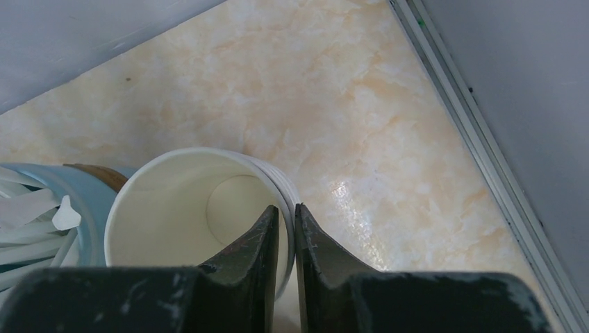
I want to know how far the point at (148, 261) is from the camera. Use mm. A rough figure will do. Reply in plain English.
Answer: I'd estimate 159 millimetres.
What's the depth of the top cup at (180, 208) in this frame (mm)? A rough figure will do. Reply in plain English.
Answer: Somewhere near 184 millimetres.
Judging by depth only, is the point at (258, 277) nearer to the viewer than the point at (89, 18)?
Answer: Yes
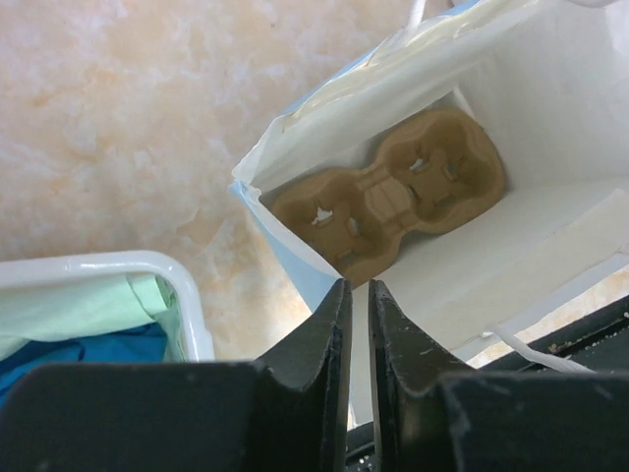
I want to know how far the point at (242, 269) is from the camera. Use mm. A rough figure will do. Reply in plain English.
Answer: I'd estimate 412 millimetres.
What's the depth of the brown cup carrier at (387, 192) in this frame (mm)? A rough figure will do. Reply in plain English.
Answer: Somewhere near 367 millimetres.
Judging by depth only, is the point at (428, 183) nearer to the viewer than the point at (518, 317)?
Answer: No
